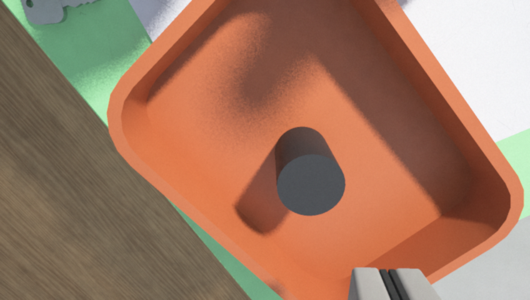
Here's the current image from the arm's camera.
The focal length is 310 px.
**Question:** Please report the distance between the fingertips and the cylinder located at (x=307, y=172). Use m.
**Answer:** 0.061 m

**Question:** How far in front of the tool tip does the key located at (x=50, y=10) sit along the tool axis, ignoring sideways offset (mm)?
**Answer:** 105 mm

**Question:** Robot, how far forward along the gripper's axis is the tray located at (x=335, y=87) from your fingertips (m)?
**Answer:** 0.104 m

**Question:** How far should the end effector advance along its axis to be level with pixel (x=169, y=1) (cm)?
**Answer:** 10.7 cm

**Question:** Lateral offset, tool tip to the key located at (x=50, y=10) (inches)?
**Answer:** left by 6.3 in

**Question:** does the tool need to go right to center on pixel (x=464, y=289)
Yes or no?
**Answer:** yes

